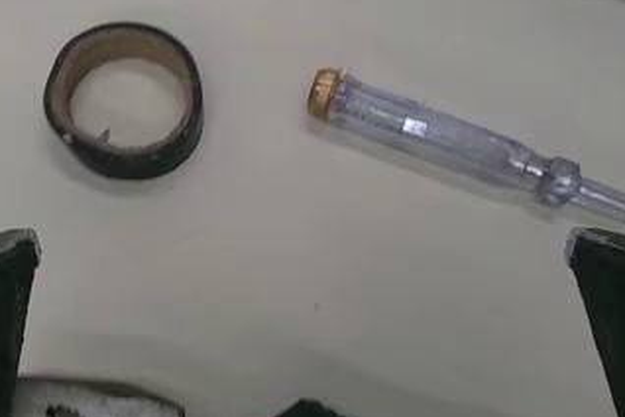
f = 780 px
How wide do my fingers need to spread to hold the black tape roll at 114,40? 40 mm
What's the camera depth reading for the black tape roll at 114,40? 207 mm
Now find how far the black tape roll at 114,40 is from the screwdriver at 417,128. 83 mm
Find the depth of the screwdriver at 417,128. 201 mm
